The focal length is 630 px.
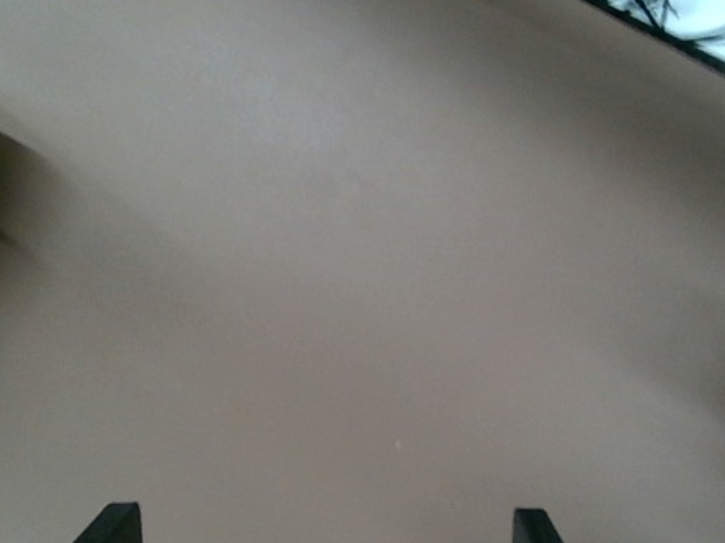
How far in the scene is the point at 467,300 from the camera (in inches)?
23.09

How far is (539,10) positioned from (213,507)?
1.865ft

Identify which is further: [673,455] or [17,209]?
[17,209]

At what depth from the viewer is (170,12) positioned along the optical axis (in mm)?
641

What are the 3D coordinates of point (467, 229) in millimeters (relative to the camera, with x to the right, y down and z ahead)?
(98, -39, 588)

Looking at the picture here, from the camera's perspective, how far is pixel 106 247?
2.114 ft

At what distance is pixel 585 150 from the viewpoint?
0.574 metres

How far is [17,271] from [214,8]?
33.6 centimetres

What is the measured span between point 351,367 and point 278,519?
166mm

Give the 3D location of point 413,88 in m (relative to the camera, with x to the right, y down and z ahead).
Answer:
(0.049, -0.172, 0.600)

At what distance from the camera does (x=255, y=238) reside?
62.0 cm

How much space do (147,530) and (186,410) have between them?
0.131 m

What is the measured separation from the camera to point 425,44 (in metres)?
0.600

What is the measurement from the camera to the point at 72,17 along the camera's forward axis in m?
0.658

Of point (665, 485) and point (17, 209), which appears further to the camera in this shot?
point (17, 209)

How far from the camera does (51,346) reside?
0.651 metres

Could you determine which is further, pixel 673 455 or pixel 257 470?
pixel 257 470

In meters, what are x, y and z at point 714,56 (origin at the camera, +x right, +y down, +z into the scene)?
(0.312, -0.191, 0.556)

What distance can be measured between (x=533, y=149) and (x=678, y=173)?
130mm

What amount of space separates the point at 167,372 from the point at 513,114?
41.7 cm

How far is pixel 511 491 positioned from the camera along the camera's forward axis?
57.5 centimetres
